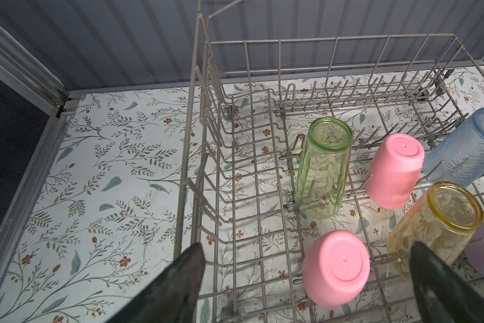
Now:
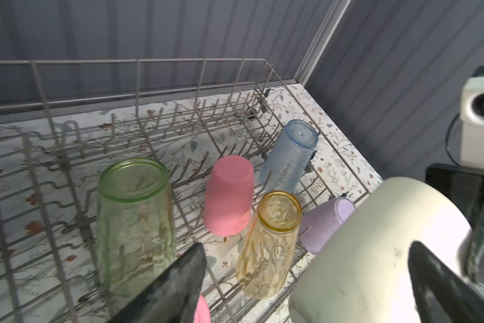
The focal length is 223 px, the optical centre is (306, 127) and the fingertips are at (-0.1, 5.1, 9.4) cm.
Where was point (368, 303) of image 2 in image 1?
out of view
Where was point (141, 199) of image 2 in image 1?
[332, 150]
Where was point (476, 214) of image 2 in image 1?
out of view
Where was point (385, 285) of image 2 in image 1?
out of view
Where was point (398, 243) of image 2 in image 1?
out of view
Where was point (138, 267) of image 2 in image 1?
[320, 200]
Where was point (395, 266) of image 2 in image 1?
out of view
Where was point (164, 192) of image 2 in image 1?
[347, 150]
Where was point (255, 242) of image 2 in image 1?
[415, 225]
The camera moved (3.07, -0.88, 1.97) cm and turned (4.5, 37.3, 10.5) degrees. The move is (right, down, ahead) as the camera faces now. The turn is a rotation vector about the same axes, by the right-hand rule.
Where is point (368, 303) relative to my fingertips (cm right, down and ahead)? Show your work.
In image 1: out of view, so can't triangulate
Depth by eye ≈ 10.6 cm
Right of the camera ≈ 3.0 cm
Down from the camera ≈ 7.8 cm
From the fingertips = (right, down, depth) − fingertips = (3.0, 7.8, 10.6) − (-0.1, 5.1, 9.4) = (3.1, 2.7, 1.2) cm
Between the fingers? no
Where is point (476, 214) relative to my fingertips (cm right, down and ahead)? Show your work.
In image 1: out of view, so can't triangulate
Depth by eye ≈ 15.0 cm
Right of the camera ≈ 11.5 cm
Down from the camera ≈ 5.5 cm
From the fingertips = (right, down, depth) − fingertips = (11.5, 5.5, 15.0) − (-0.1, 5.1, 9.4) = (11.6, 0.4, 5.6) cm
Between the fingers? no
